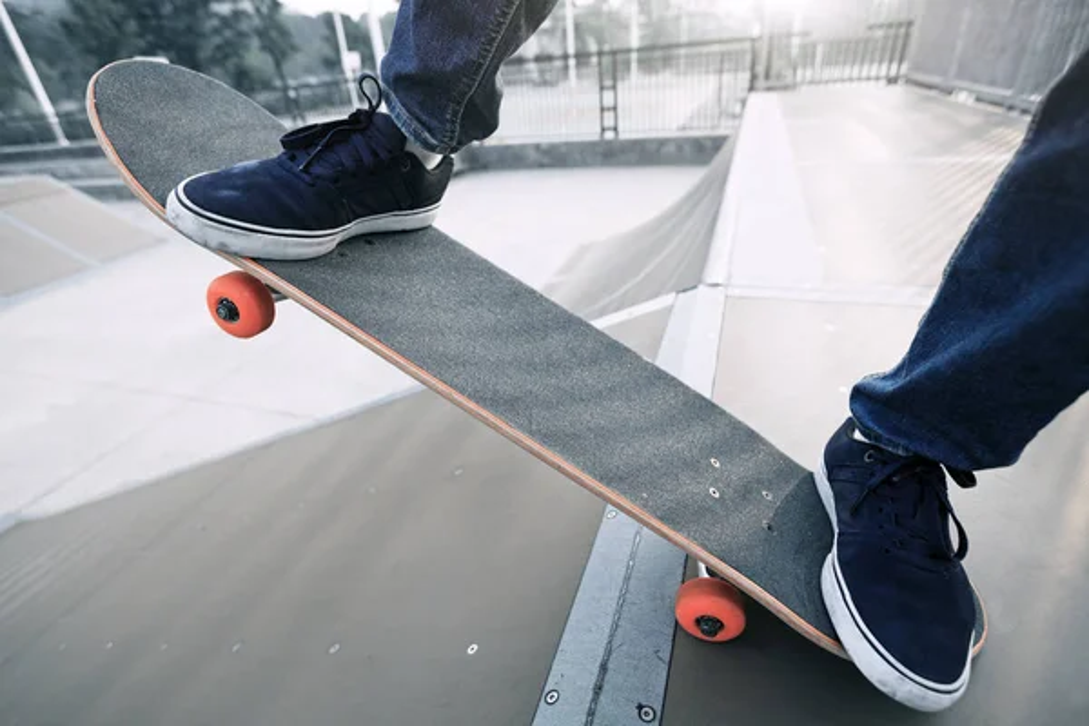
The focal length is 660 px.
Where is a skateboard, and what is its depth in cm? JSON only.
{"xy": [501, 365], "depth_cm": 57.2}
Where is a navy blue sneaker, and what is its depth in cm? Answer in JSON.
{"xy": [895, 572], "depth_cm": 43.7}
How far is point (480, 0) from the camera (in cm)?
51.6
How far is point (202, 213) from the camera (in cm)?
51.3
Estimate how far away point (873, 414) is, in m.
0.465
